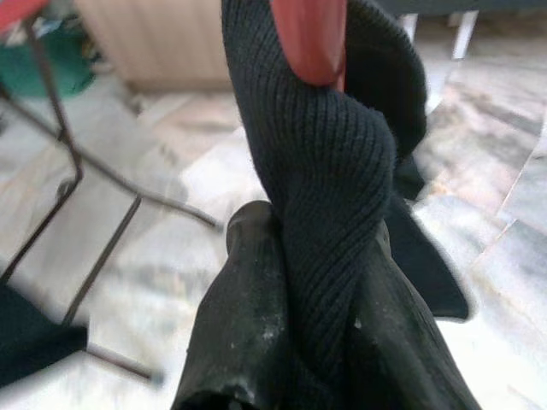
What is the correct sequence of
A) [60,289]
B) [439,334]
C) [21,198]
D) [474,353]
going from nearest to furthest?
1. [439,334]
2. [474,353]
3. [60,289]
4. [21,198]

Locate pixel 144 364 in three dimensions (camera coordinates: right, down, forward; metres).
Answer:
(-0.288, 0.351, 0.770)

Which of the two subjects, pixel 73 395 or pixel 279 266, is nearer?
pixel 279 266

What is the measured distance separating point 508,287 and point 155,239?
87.8cm

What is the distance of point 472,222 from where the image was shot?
846 millimetres

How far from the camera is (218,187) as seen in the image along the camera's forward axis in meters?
1.042

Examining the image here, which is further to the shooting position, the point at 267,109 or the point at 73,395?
the point at 73,395

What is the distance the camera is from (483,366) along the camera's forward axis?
2.159ft

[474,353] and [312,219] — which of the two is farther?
[474,353]

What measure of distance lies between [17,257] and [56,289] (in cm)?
12.9

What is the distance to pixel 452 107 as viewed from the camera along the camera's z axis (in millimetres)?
1102

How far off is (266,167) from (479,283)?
33.21 inches

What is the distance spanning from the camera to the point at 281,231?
0.068 meters

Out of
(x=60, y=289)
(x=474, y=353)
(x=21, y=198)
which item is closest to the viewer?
(x=474, y=353)

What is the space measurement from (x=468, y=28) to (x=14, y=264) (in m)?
1.512

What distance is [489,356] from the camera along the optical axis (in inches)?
26.22

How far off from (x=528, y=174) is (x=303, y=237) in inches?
42.86

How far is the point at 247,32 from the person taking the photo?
0.195 feet

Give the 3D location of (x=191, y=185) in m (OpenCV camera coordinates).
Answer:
(-0.251, -0.071, 1.065)

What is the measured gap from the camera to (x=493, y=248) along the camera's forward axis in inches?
31.39

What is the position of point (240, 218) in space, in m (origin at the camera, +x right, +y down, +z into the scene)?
(-0.007, 0.002, 0.076)

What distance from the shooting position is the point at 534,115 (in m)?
1.028

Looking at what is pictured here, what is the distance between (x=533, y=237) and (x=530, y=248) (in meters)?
0.037
